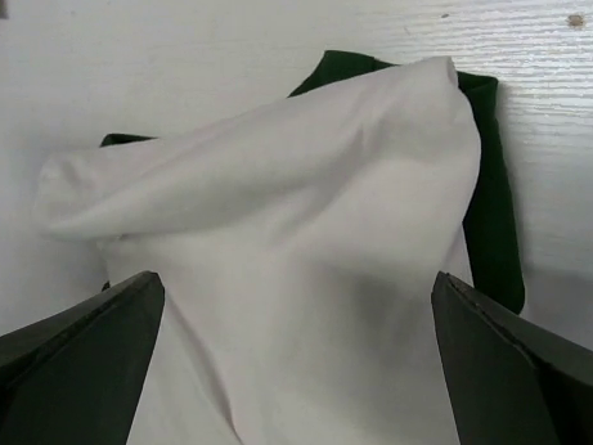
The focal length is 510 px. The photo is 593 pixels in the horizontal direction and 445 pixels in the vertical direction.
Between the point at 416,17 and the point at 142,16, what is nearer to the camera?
the point at 416,17

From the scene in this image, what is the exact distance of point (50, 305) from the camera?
1.422ft

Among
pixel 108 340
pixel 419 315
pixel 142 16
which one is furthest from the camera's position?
pixel 142 16

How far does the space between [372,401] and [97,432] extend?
0.513 feet

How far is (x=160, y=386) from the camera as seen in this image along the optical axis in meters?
0.313

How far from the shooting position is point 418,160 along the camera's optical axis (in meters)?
0.204

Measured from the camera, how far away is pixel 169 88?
0.327 m

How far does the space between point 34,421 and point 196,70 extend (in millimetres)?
262

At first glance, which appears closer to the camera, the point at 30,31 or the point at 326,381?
the point at 326,381

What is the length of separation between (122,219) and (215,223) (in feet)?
0.154

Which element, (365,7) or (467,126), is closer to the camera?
(467,126)

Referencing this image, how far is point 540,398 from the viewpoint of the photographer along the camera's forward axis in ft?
0.254

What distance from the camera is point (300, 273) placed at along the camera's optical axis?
247 millimetres

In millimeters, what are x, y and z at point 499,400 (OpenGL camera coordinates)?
(39, -35, -95)

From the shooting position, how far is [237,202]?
248 mm

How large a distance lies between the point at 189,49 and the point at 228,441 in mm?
238

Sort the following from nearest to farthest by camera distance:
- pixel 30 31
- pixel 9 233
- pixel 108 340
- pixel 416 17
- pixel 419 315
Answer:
1. pixel 108 340
2. pixel 419 315
3. pixel 416 17
4. pixel 30 31
5. pixel 9 233

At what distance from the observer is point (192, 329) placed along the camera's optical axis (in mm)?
300

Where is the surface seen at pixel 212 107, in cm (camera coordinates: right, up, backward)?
(-5.1, 7.0, -31.0)

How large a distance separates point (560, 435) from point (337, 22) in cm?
23.2

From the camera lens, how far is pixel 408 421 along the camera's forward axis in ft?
0.758

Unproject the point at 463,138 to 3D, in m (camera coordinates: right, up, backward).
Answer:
(0.064, 0.032, -0.191)

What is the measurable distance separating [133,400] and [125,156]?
17.4 centimetres
